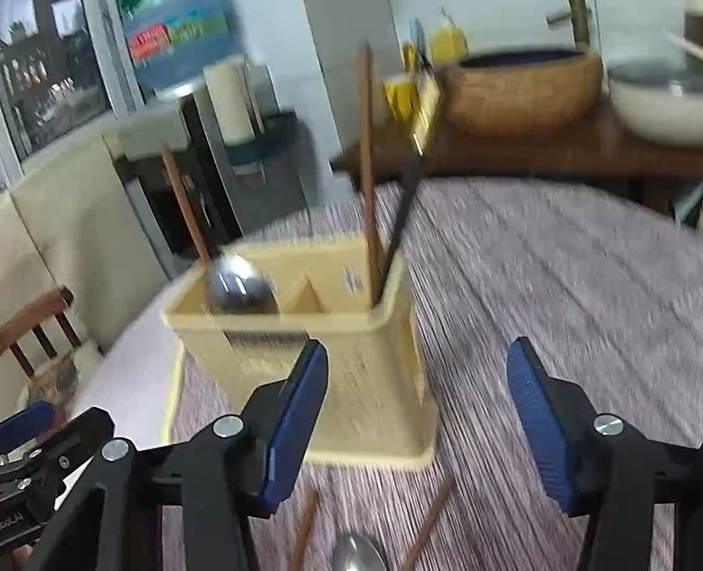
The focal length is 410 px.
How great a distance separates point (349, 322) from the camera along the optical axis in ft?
0.596

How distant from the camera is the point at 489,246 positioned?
45.4 cm

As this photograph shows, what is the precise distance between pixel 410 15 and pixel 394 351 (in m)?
1.135

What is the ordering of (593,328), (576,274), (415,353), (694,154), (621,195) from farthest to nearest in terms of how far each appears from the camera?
(621,195)
(694,154)
(576,274)
(593,328)
(415,353)

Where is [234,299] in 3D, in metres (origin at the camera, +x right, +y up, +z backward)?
(-0.062, -0.008, -0.208)

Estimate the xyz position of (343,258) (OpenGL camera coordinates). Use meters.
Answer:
(-0.005, 0.016, -0.245)

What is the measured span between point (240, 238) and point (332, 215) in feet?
1.249

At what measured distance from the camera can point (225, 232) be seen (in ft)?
2.965

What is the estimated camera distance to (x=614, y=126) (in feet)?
2.073

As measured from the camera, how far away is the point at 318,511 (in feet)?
0.859

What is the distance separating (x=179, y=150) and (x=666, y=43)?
121.0 centimetres

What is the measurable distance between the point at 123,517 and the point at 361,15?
3.658 feet

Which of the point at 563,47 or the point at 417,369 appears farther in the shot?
the point at 563,47

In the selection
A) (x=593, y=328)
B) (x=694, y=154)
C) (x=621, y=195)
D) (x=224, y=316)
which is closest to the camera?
(x=224, y=316)

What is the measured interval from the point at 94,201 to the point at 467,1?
112.6cm

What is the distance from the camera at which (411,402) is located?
0.230 m

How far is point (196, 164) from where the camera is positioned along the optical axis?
792mm

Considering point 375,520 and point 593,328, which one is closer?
point 375,520

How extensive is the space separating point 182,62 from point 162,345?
64.3cm

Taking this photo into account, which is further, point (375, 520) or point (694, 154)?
point (694, 154)

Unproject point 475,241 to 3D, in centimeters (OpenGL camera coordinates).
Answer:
(14.8, 5.2, -46.8)

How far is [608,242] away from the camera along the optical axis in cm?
39.1

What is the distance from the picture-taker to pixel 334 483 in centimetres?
27.8
